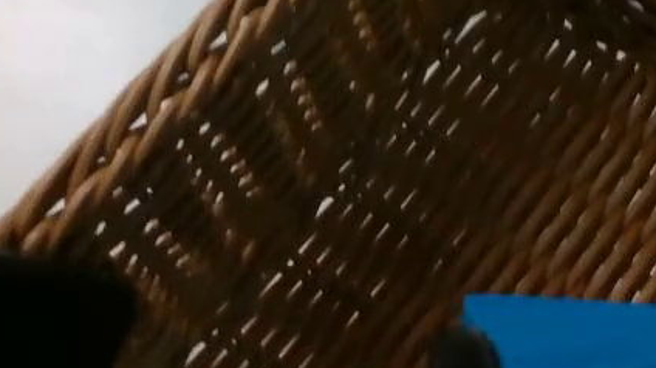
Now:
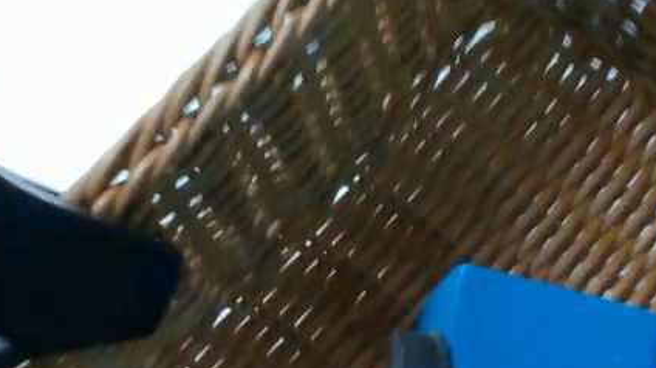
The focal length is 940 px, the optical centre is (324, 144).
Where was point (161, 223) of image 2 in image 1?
[110, 255]
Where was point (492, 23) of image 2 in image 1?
[483, 12]
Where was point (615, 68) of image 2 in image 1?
[622, 50]
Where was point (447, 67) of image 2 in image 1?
[436, 60]
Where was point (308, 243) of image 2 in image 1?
[290, 263]
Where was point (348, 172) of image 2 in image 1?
[332, 181]
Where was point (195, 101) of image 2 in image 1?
[142, 116]
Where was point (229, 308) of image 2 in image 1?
[203, 342]
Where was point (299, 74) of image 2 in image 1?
[263, 78]
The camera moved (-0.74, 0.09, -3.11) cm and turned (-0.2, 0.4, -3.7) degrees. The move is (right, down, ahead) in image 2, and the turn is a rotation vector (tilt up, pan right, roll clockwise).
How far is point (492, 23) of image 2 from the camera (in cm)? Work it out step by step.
Same point in image 1: (483, 12)
Lens distortion: small
With the camera's turn undone = (483, 12) rotated by (0.2, -0.4, 3.7) degrees = (485, 19)
Shift in x = 485 - 492 = -7 px, too small to triangulate
Estimated depth ~ 32.8 cm
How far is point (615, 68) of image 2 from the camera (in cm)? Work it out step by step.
Same point in image 1: (622, 50)
Lens distortion: small
With the camera's turn undone = (622, 50) rotated by (0.2, -0.4, 3.7) degrees = (620, 66)
Shift in x = 620 - 615 = 5 px, too small to triangulate
Estimated depth ~ 32.6 cm
